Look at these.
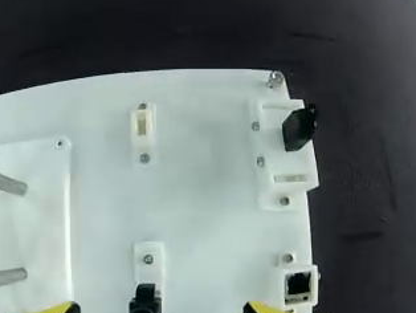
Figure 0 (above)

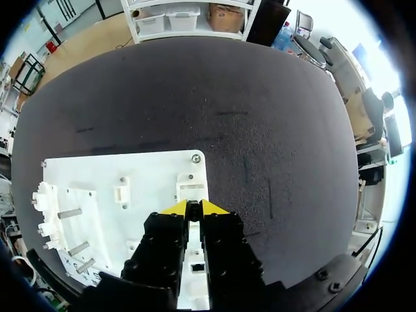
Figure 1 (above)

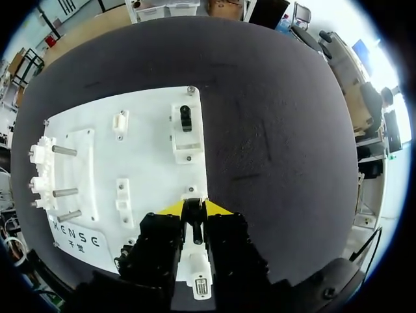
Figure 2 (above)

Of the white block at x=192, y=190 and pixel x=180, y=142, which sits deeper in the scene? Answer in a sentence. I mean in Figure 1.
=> My answer is pixel x=180, y=142.
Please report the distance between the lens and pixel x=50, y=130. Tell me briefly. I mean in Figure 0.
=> Roughly 0.156 meters.
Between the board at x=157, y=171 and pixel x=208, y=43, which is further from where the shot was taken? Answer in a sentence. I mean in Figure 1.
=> Pixel x=208, y=43, it's more distant.
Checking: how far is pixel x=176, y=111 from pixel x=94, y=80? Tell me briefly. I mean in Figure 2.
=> Around 0.175 meters, point to point.
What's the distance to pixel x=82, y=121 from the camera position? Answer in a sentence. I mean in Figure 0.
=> Its depth is about 0.160 meters.
